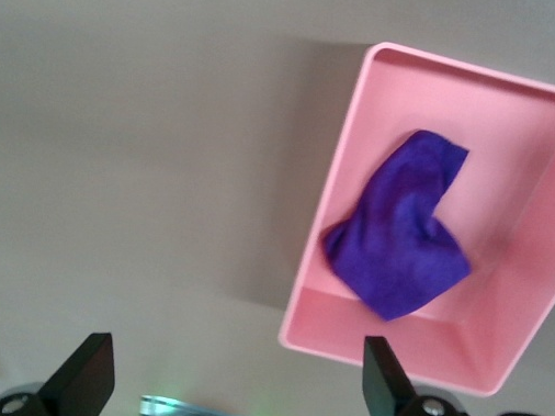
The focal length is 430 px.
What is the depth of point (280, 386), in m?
0.627
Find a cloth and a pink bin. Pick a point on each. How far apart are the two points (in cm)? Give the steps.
Cloth: pixel (392, 251), depth: about 47.6 cm
Pink bin: pixel (533, 197), depth: about 46.0 cm
Gap in the image plane: about 16.3 cm
Depth gap = 47.6 - 46.0 = 1.6 cm
Total distance = sqrt(gap in the image plane^2 + depth gap^2) = sqrt(16.3^2 + 1.6^2) = 16.4 cm
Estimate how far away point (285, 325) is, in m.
0.463
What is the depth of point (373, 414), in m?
0.133
